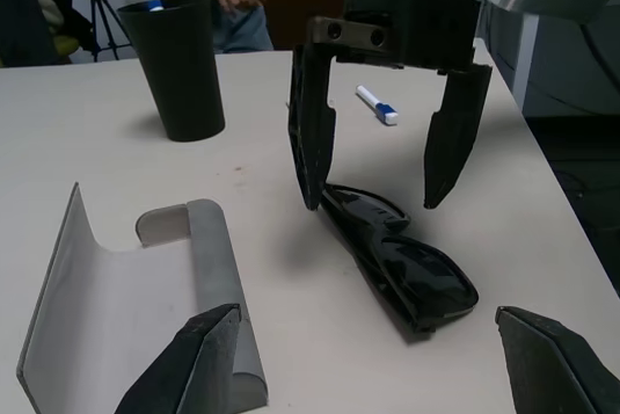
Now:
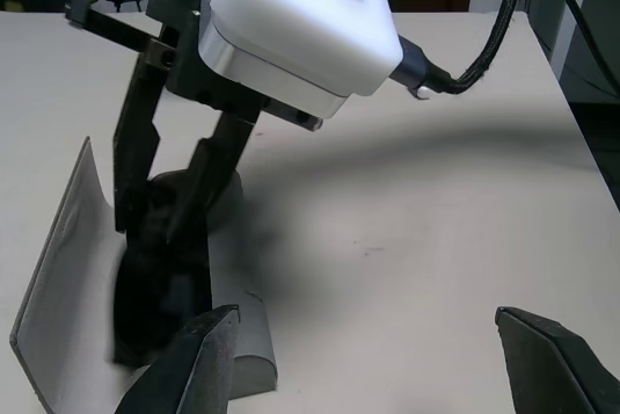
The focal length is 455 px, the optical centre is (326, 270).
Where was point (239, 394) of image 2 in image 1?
[232, 412]
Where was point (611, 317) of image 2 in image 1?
[572, 313]
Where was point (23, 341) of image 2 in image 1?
[28, 373]
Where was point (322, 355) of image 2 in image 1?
[309, 369]
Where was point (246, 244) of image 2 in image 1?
[231, 271]
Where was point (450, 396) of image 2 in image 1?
[429, 396]
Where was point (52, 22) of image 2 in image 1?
[34, 74]
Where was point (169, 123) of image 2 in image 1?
[152, 164]
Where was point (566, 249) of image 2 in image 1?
[529, 255]
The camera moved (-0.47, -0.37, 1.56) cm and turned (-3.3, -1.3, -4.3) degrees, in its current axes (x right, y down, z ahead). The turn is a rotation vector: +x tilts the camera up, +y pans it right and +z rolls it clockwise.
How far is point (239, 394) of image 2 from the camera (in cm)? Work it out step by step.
In image 1: (232, 412)
Lens distortion: small
Corrected for the turn = (232, 412) rotated by (3.3, 1.3, 4.3) degrees = (235, 376)
Shift in y = 376 - 394 = -18 px
Pixels from centre = 376 - 270 = 106 px
Depth = (focal length · move down - pixels from centre · move ahead) / shift = (455 · (-0.37) - 106 · 1.56) / (-18) = (-168.35 - 165.36) / (-18) = -333.71 / (-18) = 18.5 cm
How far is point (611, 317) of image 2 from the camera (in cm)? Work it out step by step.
In image 1: (572, 313)
Lens distortion: small
Corrected for the turn = (572, 313) rotated by (3.3, 1.3, 4.3) degrees = (581, 306)
Shift in x = 581 - 611 = -30 px
Pixels from centre = 581 - 326 = 255 px
Depth = (focal length · move right - pixels from centre · move ahead) / shift = (455 · (-0.47) - 255 · 1.56) / (-30) = (-213.85 - 397.8) / (-30) = -611.65 / (-30) = 20.4 cm
